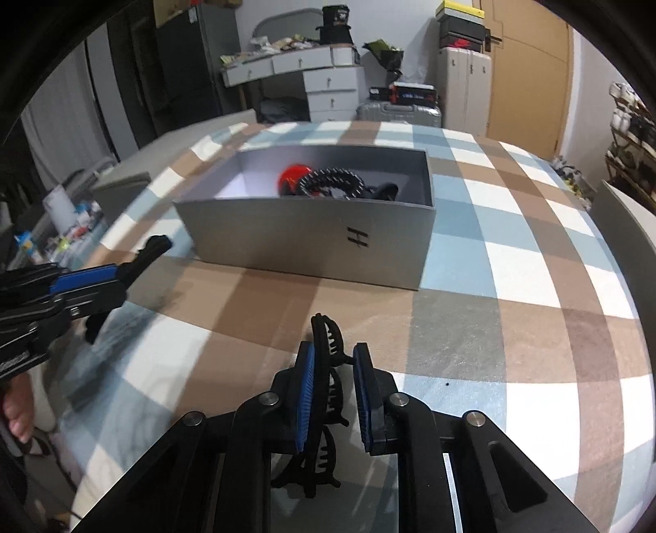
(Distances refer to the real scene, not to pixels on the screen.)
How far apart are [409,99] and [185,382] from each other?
1.465 meters

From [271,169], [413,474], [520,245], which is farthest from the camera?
[271,169]

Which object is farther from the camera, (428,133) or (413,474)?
(428,133)

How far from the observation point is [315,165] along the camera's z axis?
210mm

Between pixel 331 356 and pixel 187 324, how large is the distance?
113 millimetres

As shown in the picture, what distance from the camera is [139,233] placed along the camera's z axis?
26.3 cm

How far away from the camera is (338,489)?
0.091 metres

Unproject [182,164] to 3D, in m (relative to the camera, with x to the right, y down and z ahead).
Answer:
(-0.283, -0.224, 0.369)

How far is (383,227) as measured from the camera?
0.133 meters

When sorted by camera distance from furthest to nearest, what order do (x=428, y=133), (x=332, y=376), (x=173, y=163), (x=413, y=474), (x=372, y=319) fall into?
(x=428, y=133) > (x=173, y=163) > (x=372, y=319) > (x=332, y=376) > (x=413, y=474)

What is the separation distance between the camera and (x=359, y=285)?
17.1 centimetres

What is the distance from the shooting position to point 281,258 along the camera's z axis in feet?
0.571

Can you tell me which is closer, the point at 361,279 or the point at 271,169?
the point at 361,279

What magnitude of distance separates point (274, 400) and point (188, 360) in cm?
10.2

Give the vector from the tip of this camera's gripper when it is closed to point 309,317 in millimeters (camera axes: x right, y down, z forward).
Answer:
(-17, -16, 29)

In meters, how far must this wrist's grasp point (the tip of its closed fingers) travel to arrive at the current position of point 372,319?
0.036

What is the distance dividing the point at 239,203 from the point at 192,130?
0.612 meters

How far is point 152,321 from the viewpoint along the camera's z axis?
166 mm

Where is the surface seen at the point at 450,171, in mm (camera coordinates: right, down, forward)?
(151, -148, 281)

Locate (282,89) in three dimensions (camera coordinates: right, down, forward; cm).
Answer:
(-43.3, -160.8, 159.6)

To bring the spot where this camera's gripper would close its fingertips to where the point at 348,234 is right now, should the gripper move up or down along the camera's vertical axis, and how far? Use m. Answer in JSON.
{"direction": "up", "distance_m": 0.065}

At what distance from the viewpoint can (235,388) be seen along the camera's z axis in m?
0.130

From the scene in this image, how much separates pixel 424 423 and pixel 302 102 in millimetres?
2096

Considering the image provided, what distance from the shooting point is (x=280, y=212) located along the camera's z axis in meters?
0.142

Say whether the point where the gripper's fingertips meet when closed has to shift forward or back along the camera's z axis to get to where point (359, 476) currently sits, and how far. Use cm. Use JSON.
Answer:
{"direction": "back", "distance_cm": 3.4}

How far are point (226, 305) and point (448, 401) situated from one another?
0.515 ft
